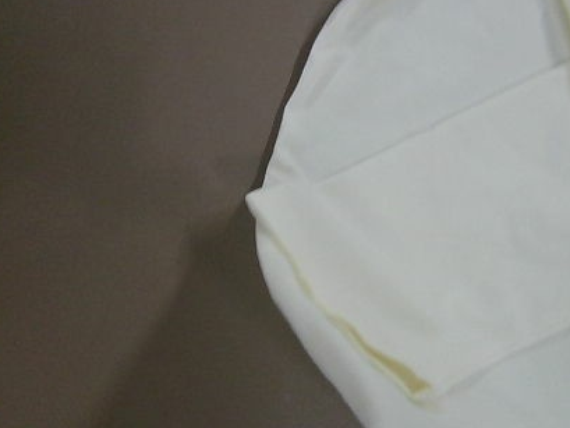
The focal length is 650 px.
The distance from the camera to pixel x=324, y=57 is 13.0 inches.
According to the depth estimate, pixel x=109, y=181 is 12.3 inches from the camera.
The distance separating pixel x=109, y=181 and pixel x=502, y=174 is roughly 8.0 inches.
